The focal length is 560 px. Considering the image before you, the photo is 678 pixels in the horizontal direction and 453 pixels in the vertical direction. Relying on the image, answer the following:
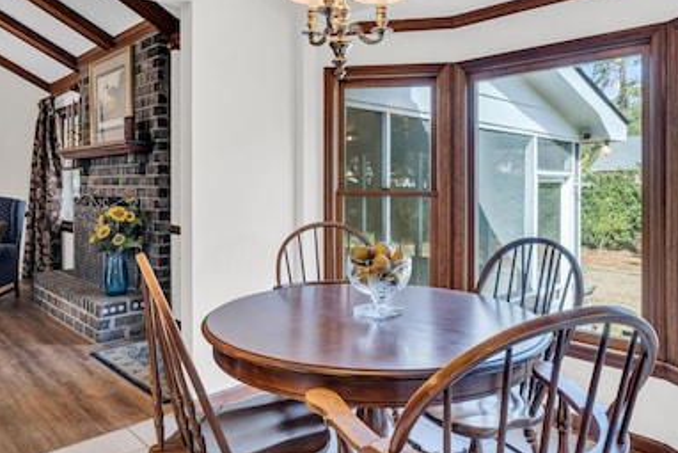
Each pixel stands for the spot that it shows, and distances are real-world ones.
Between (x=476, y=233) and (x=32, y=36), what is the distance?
5028mm

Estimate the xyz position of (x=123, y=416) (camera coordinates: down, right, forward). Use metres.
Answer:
(1.00, -1.15, 3.05)

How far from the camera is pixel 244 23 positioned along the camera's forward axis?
3.22m

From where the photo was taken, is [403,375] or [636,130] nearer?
[403,375]

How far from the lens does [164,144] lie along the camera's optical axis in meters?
4.50

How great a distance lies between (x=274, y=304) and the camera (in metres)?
2.15

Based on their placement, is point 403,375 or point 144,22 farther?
point 144,22

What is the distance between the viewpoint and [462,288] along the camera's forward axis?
3.36 metres

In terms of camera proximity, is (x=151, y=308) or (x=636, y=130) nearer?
(x=151, y=308)

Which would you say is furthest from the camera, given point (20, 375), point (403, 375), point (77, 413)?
point (20, 375)

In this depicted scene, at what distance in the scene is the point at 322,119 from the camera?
3.56 meters

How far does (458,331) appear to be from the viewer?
1785 millimetres

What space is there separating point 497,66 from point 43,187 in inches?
226

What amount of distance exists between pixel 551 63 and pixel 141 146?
3215 millimetres

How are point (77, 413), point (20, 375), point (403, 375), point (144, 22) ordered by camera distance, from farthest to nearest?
point (144, 22)
point (20, 375)
point (77, 413)
point (403, 375)

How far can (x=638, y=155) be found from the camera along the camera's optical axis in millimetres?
2716

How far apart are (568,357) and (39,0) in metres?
4.74

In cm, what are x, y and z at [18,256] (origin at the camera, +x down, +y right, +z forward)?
(30, -329, 575)

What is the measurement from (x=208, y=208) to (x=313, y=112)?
0.93 m

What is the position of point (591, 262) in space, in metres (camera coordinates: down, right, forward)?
(0.18, 1.34, 2.99)

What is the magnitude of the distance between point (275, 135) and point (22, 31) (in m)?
3.83

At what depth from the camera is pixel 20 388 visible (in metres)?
3.44

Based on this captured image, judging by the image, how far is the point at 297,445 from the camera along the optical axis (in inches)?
68.0
